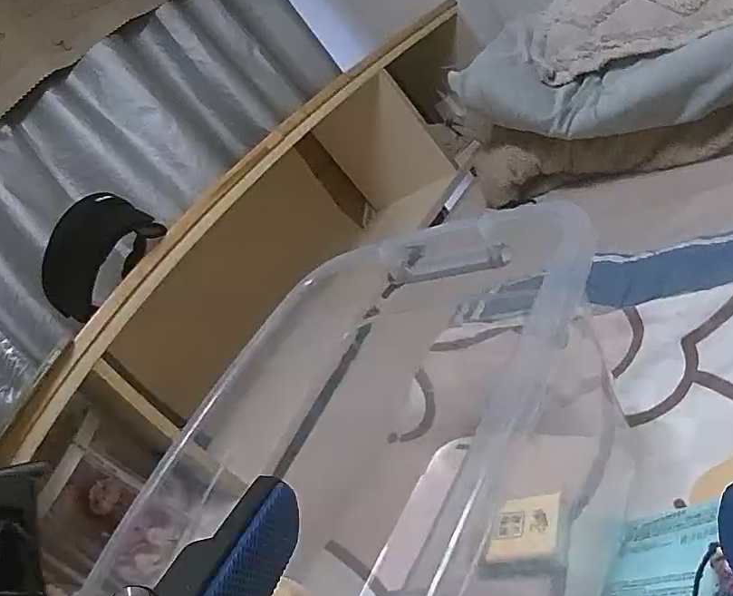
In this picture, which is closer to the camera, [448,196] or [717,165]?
[717,165]

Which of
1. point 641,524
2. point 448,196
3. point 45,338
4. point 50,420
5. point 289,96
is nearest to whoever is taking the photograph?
point 641,524

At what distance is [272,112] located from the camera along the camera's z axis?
45.27 inches

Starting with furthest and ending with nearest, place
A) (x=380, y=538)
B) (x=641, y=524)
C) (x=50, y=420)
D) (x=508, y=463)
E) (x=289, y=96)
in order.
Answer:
(x=289, y=96)
(x=50, y=420)
(x=380, y=538)
(x=641, y=524)
(x=508, y=463)

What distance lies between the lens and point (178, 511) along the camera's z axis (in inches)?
14.36

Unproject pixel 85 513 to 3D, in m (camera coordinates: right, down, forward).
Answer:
(-0.399, 0.273, 0.654)

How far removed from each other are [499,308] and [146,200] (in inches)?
27.35

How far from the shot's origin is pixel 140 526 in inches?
13.44

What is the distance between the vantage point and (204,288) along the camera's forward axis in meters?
0.951

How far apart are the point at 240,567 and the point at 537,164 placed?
76.6 cm

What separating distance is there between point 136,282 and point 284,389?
0.296m

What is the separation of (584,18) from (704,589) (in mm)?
705

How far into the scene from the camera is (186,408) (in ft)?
2.919

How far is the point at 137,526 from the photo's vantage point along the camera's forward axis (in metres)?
0.339

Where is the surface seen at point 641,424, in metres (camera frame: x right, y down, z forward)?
(0.212, 0.099, 0.392)

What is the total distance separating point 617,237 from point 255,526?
60.3 centimetres

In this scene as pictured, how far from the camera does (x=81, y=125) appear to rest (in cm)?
90.8

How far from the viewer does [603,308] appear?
49.4cm

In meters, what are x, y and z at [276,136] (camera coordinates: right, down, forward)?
(-0.139, -0.233, 0.796)

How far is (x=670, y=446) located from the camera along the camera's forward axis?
1.165 ft

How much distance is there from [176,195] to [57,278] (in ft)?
1.260

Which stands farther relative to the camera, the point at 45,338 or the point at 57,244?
the point at 45,338
